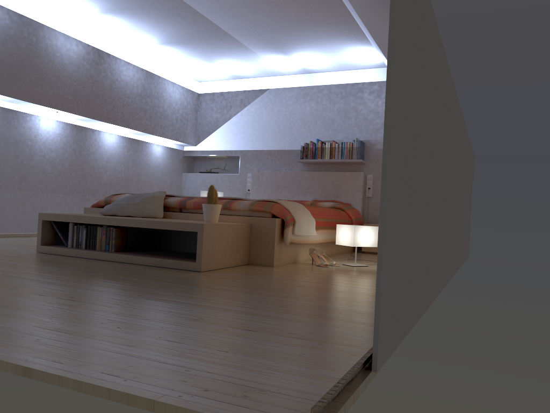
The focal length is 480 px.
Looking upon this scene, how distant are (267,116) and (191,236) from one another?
3636mm

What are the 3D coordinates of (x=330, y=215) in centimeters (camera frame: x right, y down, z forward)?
(53, 9, 456)

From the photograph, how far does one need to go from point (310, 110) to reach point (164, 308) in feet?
17.1

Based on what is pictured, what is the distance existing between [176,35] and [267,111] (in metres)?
1.88

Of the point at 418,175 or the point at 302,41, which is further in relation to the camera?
the point at 302,41

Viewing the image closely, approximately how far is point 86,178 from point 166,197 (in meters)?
2.12

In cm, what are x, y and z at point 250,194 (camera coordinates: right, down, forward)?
(-37, -17, 703)

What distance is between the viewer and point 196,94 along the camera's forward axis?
742 centimetres

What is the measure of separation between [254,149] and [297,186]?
3.05 feet

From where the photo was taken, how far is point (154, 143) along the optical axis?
22.6 feet

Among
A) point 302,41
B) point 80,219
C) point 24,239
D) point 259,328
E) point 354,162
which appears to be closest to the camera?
point 259,328

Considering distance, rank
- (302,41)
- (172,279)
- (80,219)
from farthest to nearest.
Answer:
(302,41)
(80,219)
(172,279)

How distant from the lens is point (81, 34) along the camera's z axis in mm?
5336

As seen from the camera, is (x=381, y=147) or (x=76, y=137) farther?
(x=381, y=147)

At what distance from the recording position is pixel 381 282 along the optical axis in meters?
1.23

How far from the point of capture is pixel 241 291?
2.36 m

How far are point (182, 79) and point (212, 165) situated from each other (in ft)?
4.63

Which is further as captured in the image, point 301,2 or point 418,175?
point 301,2

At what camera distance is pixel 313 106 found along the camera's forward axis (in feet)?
21.9

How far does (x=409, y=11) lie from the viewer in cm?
142

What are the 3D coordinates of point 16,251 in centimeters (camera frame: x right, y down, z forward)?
(-198, 34, 365)

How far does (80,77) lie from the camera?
535 cm

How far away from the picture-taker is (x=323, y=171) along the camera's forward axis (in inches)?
254
